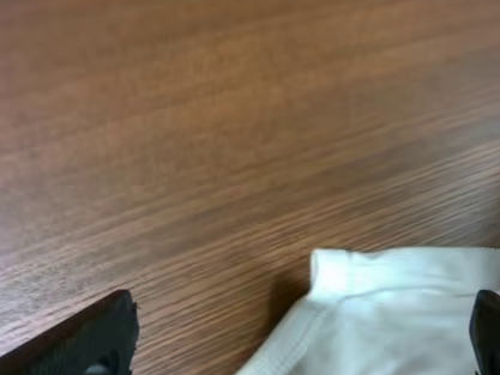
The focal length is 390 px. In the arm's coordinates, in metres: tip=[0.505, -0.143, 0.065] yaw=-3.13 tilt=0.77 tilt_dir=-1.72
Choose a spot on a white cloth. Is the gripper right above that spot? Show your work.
White cloth: at (372, 332)
Spot straight below the gripper: (279, 302)
Gap right in the image ~ 0.040 m
Gap up in the image ~ -0.012 m
Image right, in the arm's axes = (cos(yaw), sin(yaw)) = (cos(-3.13), sin(-3.13)) = (-1.000, -0.012)
Image up, in the arm's axes = (-sin(yaw), cos(yaw)) = (0.012, -1.000)
Move = gap right * image right + gap up * image up = 0.040 * (-1.000, -0.012) + (-0.012) * (0.012, -1.000) = (-0.040, 0.012) m
Goal = tip + move = (0.505, -0.143) + (-0.040, 0.012) = (0.465, -0.131) m
Length of the move = sqrt((-0.040)**2 + 0.012**2) = 0.042 m
Lined up (within 0.02 m)? 0.042 >= 0.02, so no
